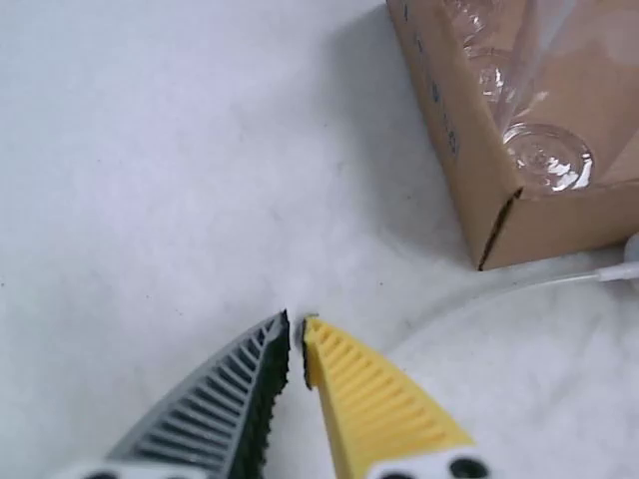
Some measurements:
Input: Which has the larger depth value, the surface at 323,108 or the surface at 278,330?
Output: surface at 323,108
Input: So which is further, the surface at 143,276 or the surface at 489,159?
Output: surface at 143,276
Input: depth of the surface at 317,238
Give it in centimeters.
Output: 17.8
Input: What's the depth to the surface at 38,165 (centimeters)?
Output: 21.9
Input: Measure how far the surface at 323,108 and the surface at 38,165 are from each other. Give it in centimeters.
Output: 14.1
